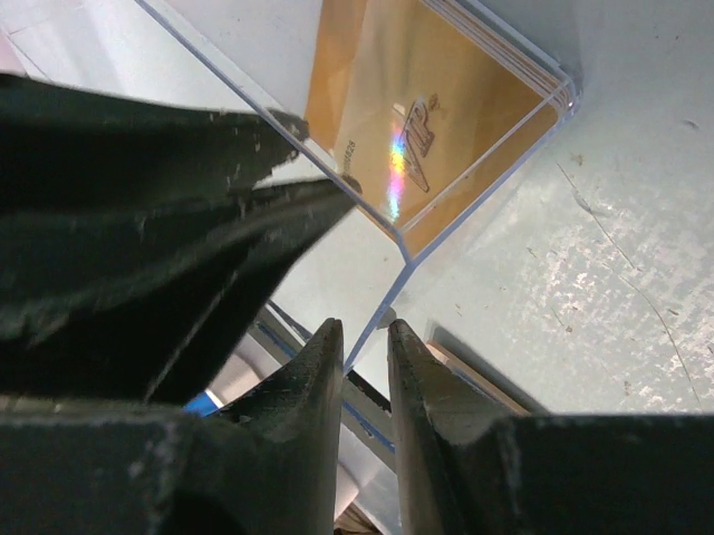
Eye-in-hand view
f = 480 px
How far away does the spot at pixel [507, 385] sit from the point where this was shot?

210 mm

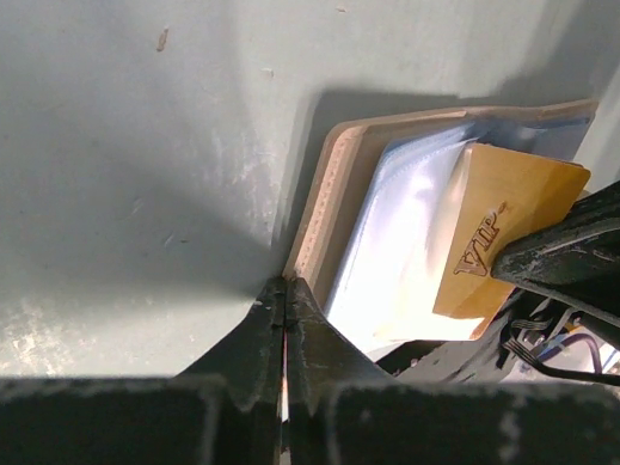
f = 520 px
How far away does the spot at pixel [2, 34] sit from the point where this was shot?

73 mm

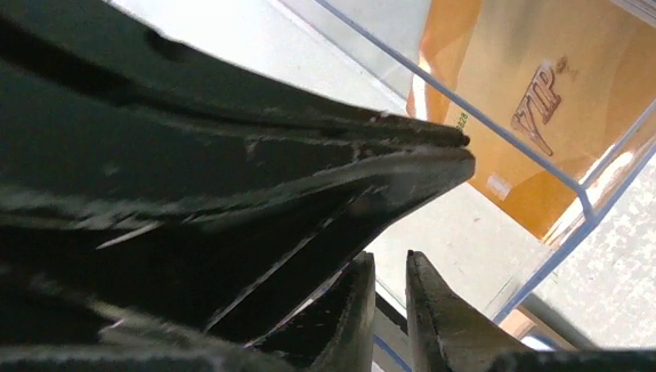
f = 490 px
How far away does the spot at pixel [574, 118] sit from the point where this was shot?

122 mm

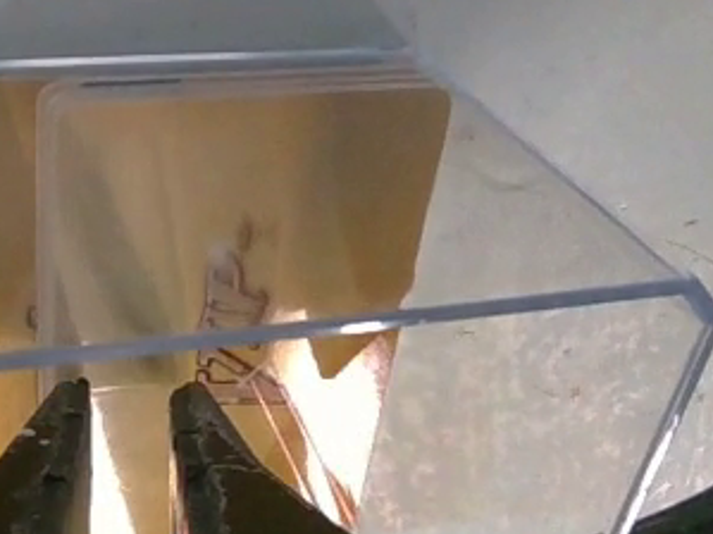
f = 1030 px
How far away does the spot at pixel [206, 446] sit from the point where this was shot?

113 mm

